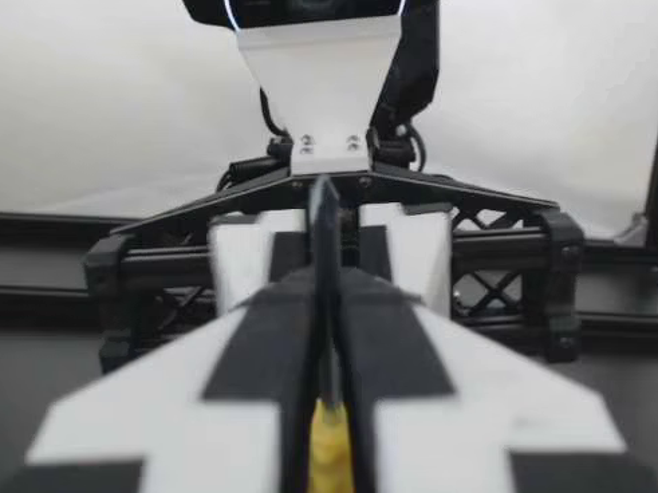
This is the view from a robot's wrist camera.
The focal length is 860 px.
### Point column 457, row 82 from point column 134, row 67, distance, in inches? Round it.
14 in

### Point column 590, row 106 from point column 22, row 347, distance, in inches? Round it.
23 in

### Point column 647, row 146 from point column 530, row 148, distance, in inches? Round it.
5 in

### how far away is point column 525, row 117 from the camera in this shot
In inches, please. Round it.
35 in

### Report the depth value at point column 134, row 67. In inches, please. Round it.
36 in

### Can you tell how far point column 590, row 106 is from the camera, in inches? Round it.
34 in

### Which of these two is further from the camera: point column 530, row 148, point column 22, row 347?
point column 530, row 148

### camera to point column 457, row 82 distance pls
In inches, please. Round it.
36 in

